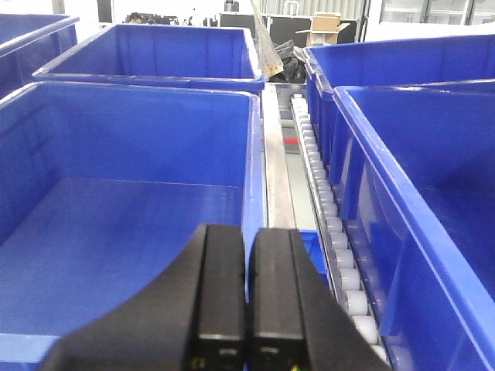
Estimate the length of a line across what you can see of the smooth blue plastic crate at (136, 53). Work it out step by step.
Real span ≈ 35.6 cm
Opposite edges: (70, 50), (257, 61)
Span in the image = √((257 - 70)² + (61 - 50)²) = 187 px
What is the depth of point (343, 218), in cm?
56.3
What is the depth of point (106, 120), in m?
0.570
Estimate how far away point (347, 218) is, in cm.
55.1
